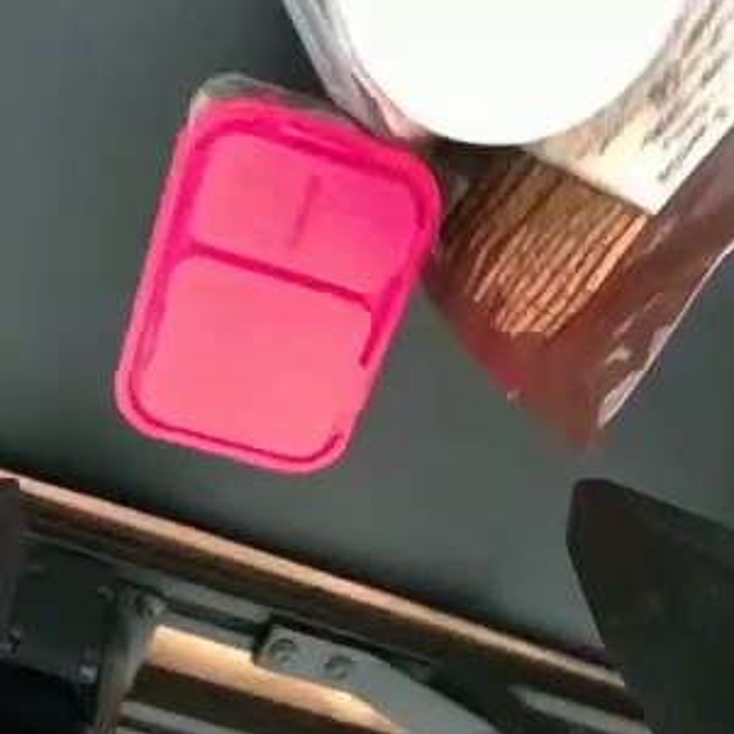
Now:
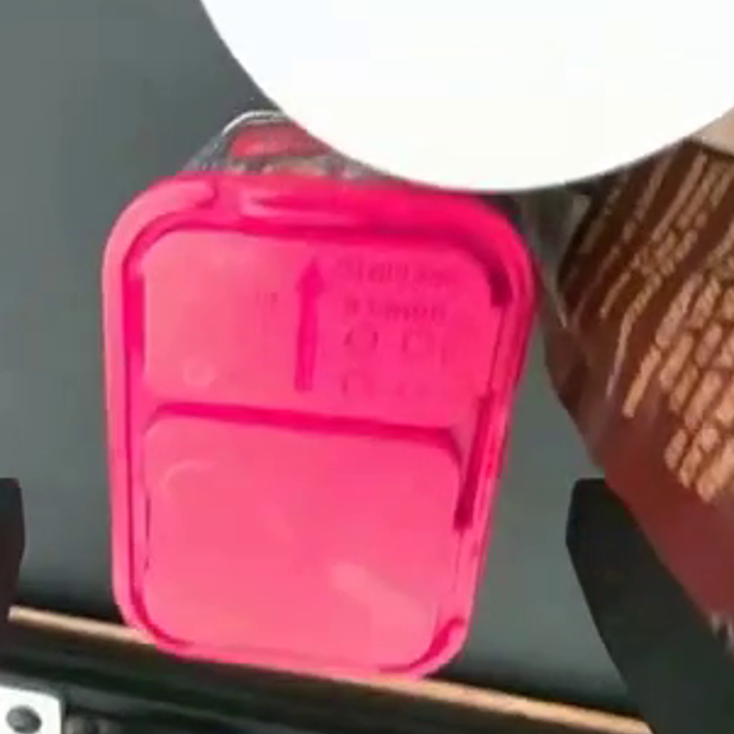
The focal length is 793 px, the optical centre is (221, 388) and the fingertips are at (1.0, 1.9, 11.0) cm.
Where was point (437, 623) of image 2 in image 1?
[330, 433]
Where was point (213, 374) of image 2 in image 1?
[236, 232]
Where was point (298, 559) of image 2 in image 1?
[258, 369]
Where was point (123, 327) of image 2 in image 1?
[180, 188]
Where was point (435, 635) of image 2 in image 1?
[326, 441]
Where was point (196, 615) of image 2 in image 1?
[176, 400]
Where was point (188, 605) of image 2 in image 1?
[173, 392]
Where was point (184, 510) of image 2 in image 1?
[190, 323]
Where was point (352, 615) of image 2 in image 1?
[283, 413]
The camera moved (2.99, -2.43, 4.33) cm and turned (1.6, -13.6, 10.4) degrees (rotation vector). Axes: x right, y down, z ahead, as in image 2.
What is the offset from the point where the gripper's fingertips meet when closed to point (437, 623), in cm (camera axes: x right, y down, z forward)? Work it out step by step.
Match in image 1: (330, 433)
Lens distortion: small
Without the rotation = (330, 433) rotated by (-1.6, 13.6, -10.4) degrees = (541, 419)
Disparity in y = 419 − 623 = -204 px
Pixels from centre = 419 − 388 = 31 px
Depth = (focal length × move down − pixels from centre × move ahead) / disparity = (793 × (-2.43) − 31 × 4.33) / (-204) = (-1926.99 − 134.23) / (-204) = -2061.22 / (-204) = 10.1 cm
Right of the camera = (x − centre x) × depth / focal length = (437 − 221) × 10.1 / 793 = 2.8 cm
Down from the camera = (y − centre y) × depth / focal length = (623 − 388) × 10.1 / 793 = 3.0 cm
Offset = (right, down, depth) − fingertips = (2.8, 3.0, 10.1) − (1.0, 1.9, 11.0) = (1.8, 1.1, -0.9) cm
Between the fingers? yes
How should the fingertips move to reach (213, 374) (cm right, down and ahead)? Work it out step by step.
Match in image 1: (236, 232)
Lens distortion: small
Without the rotation = (236, 232) rotated by (-1.6, 13.6, -10.4) degrees = (399, 233)
Disparity in x = 399 − 213 = 186 px
Pixels from centre = 399 − 221 = 178 px
Depth = (focal length × move right − pixels from centre × move ahead) / disparity = (793 × 2.99 − 178 × 4.33) / 186 = (2371.07 − 770.74) / 186 = 1600.33 / 186 = 8.6 cm
Right of the camera = (x − centre x) × depth / focal length = (213 − 221) × 8.6 / 793 = -0.1 cm
Down from the camera = (y − centre y) × depth / focal length = (374 − 388) × 8.6 / 793 = -0.2 cm
Offset = (right, down, depth) − fingertips = (-0.1, -0.2, 8.6) − (1.0, 1.9, 11.0) = (-1.1, -2.1, -2.4) cm
Between the fingers? no
